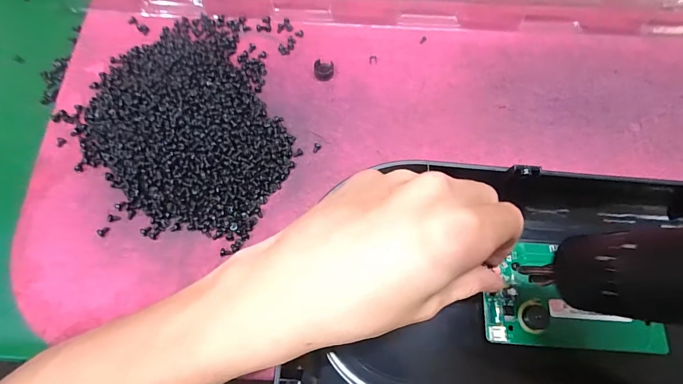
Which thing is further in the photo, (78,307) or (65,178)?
(65,178)

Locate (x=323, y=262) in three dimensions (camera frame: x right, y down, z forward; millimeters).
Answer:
(-7, 29, 153)

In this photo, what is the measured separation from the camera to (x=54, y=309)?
21.9 cm

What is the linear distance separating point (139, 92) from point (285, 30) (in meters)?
0.12

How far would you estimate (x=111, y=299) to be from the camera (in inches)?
8.77

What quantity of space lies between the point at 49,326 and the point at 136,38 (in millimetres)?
203

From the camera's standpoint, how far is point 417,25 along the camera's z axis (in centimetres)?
30.2

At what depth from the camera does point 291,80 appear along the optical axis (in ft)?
0.91

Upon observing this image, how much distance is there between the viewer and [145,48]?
0.27 metres

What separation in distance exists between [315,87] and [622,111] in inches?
9.26

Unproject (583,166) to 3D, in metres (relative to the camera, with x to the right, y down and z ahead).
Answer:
(0.171, -0.018, 0.266)

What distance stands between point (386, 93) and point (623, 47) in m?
0.20

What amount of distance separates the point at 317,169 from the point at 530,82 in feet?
0.58

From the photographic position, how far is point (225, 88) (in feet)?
0.86

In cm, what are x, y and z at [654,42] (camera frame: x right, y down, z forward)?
(25.7, -12.3, 30.8)

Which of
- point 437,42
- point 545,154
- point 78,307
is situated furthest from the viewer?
point 437,42

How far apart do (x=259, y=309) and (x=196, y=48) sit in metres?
0.21

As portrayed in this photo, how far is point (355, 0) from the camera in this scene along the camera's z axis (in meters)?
0.29

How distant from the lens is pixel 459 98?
0.917ft

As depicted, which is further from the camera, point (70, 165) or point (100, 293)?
point (70, 165)

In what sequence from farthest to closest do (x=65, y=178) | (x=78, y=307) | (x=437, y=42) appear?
(x=437, y=42) → (x=65, y=178) → (x=78, y=307)

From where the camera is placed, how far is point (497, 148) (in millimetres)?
267

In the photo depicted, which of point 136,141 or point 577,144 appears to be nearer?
point 136,141
